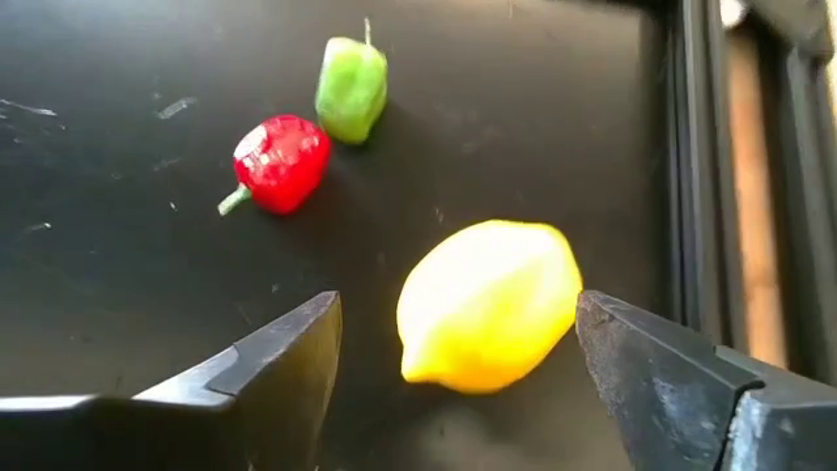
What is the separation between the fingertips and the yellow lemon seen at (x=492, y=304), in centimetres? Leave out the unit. 2.0
